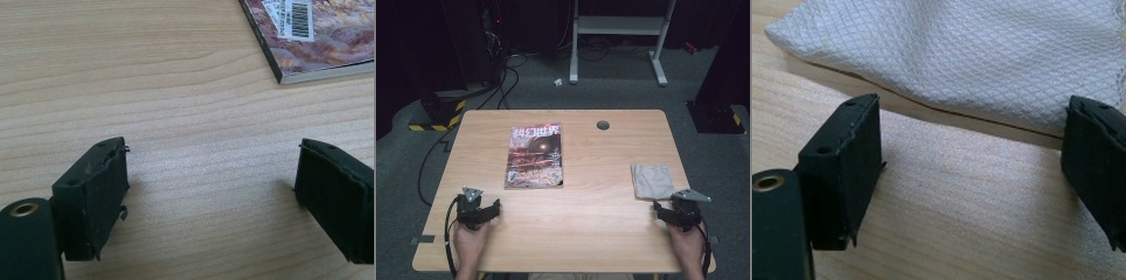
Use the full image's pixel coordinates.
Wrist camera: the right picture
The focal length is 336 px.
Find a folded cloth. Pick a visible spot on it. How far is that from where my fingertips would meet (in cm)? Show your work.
Where the fingertips would meet: pixel (971, 128), depth ≈ 11.2 cm
Folded cloth: pixel (974, 17), depth ≈ 13.1 cm
Ahead = object depth - fingertip depth = 13.1 - 11.2 = 1.9 cm
Right of the fingertips ≈ 0.3 cm
Down from the fingertips ≈ -4.2 cm
Distance = sqrt(ahead^2 + right^2 + down^2) = sqrt(1.9^2 + 0.3^2 + (-4.2)^2) = 4.6 cm
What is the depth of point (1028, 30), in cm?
12.6
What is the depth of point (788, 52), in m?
0.13
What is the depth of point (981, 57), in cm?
12.0
